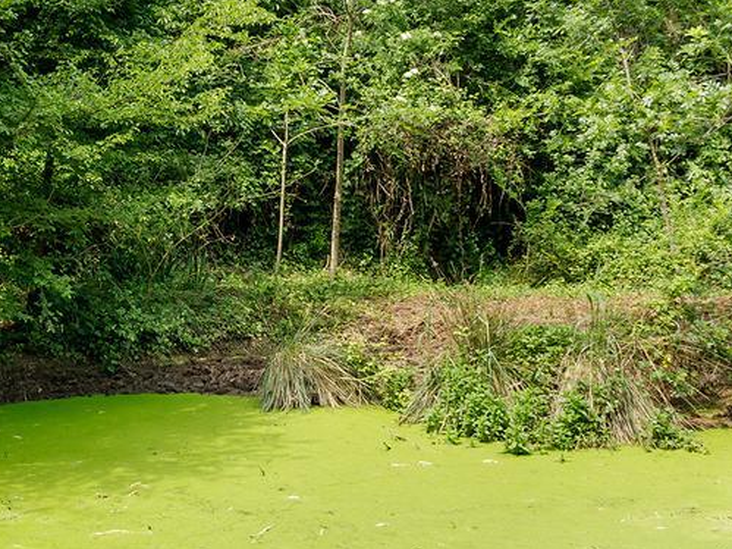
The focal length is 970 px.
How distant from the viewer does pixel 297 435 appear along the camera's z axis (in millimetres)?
6074

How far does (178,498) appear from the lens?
4705 mm

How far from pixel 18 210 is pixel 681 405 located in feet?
15.5

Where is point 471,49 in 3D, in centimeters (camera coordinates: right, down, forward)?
(118, -254, 1094)

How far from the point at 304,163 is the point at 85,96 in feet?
12.3

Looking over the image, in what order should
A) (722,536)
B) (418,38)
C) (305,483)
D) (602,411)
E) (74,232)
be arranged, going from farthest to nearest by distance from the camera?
(418,38) → (74,232) → (602,411) → (305,483) → (722,536)

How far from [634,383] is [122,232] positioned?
4395 mm

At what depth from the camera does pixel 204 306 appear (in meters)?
8.31

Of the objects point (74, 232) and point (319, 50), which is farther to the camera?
point (319, 50)

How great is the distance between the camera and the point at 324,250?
10854mm

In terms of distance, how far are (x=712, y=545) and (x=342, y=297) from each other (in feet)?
15.0

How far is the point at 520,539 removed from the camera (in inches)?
165

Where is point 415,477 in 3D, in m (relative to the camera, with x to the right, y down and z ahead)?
(0.26, 1.07, 5.14)

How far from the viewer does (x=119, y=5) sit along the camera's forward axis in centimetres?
856

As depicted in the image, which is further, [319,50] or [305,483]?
[319,50]

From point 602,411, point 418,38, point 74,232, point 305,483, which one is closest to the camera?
point 305,483

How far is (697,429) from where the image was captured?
6175mm

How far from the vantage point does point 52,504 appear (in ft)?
14.9

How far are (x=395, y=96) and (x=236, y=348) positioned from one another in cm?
288

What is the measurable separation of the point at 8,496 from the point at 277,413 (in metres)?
2.30

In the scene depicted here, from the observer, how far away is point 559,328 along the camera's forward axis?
6542mm

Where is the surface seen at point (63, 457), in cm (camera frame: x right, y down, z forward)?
(-170, 103, 539)
